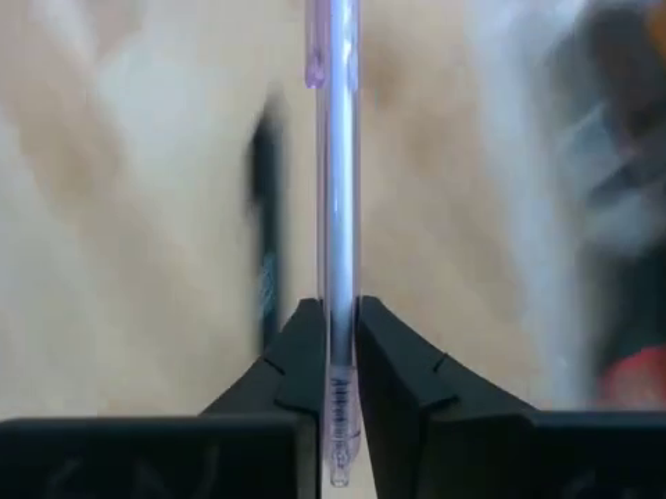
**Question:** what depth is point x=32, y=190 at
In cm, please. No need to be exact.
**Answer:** Around 18 cm

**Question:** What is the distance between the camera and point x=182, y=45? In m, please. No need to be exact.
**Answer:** Around 0.18 m

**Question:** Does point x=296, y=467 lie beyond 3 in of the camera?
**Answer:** No

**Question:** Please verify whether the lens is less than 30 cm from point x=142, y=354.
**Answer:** Yes

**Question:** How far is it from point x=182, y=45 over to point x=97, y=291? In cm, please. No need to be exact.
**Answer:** Around 11 cm

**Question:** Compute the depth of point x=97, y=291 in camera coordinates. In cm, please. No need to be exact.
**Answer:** Around 17 cm

